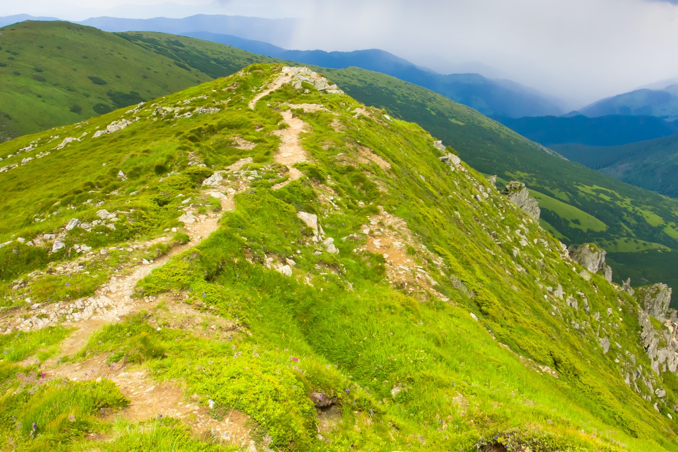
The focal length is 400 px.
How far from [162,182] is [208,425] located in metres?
21.7

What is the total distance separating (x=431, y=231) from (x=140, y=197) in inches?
868

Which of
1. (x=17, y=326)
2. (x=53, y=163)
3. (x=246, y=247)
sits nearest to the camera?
(x=17, y=326)

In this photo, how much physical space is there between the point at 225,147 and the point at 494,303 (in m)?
28.5

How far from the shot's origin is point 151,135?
191 feet

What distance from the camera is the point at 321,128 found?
46.4 meters

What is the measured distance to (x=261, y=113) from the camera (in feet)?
172

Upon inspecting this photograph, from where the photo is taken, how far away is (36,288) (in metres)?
17.4

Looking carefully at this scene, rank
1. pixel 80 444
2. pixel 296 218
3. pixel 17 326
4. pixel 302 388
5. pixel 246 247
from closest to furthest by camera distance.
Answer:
pixel 80 444
pixel 302 388
pixel 17 326
pixel 246 247
pixel 296 218

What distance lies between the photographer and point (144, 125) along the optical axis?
66201 mm

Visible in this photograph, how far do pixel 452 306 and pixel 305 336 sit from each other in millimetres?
10171

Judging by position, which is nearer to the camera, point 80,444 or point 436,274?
point 80,444

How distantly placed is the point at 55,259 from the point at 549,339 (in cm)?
3412

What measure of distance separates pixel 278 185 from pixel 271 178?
3.49 ft

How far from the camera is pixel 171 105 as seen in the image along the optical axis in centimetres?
7012

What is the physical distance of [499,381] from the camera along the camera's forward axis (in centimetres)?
1903

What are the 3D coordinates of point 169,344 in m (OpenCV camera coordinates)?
(-5.85, 4.07, 14.62)

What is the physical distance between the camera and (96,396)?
12.0 meters

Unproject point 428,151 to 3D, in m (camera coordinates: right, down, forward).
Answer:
(16.71, -13.95, 71.53)

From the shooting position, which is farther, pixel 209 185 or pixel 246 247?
pixel 209 185

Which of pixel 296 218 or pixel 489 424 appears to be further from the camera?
pixel 296 218

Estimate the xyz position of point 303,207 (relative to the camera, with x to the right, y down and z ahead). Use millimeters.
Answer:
(-2382, -1416, 28078)

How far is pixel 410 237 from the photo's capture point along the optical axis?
2936 centimetres
